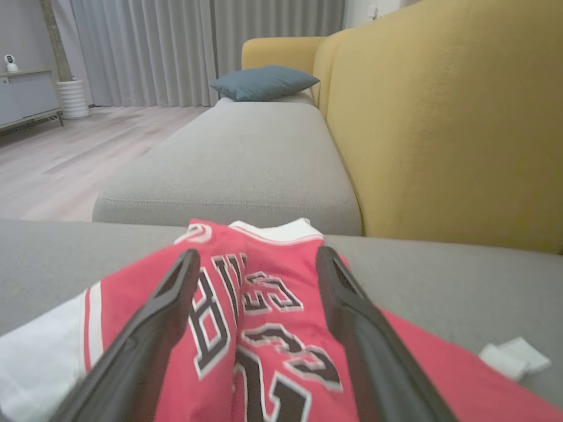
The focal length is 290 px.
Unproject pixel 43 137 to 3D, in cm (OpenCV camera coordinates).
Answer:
(-197.7, -62.2, 224.7)

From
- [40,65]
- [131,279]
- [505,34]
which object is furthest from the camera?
[40,65]

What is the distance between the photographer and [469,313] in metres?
0.267

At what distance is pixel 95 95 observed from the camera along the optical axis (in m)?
3.537

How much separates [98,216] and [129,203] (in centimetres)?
7.8

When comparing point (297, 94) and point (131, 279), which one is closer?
point (131, 279)

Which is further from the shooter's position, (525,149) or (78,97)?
(78,97)

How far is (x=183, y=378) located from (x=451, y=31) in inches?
19.10

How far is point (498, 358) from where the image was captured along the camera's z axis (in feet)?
0.712

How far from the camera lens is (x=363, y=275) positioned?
1.004 ft

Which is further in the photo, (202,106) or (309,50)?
(202,106)

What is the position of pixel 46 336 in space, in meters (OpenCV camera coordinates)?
(-0.169, 0.089, 0.183)

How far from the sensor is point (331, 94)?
134.0 centimetres

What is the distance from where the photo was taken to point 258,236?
34.5 centimetres

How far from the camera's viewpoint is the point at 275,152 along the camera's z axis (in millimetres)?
735

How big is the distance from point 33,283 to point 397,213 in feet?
1.669

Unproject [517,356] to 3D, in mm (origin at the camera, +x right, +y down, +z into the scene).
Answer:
(184, 113, 227)

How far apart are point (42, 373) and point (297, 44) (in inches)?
109.98

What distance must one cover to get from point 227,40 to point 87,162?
231.3cm

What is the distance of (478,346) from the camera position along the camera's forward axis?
23.3cm

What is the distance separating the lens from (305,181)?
1.987 feet

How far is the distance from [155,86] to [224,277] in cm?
393.6

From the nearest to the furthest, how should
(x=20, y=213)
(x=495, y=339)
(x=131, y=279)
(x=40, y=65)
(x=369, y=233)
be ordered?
(x=131, y=279) < (x=495, y=339) < (x=369, y=233) < (x=20, y=213) < (x=40, y=65)
